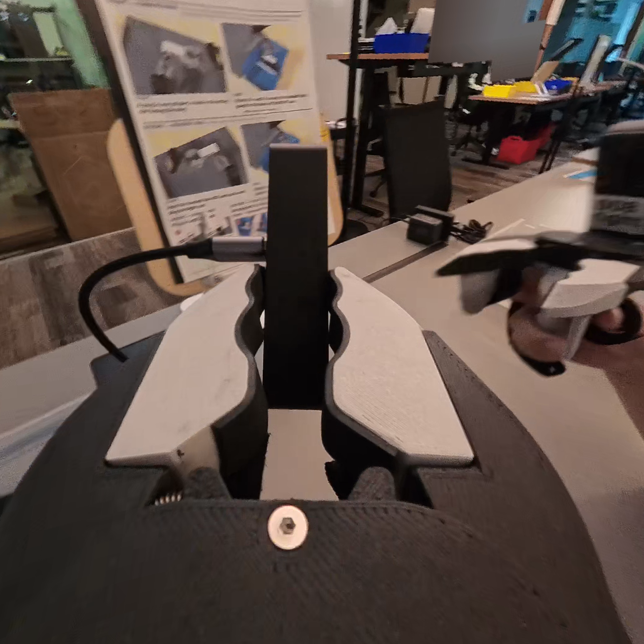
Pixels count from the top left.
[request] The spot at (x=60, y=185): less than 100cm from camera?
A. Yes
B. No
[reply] B
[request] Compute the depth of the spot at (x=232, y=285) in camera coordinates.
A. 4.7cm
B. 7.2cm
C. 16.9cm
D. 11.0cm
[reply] D
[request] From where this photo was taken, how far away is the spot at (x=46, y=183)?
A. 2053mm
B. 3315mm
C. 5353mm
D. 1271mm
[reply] A
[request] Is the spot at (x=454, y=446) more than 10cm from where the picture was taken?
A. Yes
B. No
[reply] B
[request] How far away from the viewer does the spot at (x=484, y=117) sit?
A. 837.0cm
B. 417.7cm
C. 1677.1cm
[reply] B
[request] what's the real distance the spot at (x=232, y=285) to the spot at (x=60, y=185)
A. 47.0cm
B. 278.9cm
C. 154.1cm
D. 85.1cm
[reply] B
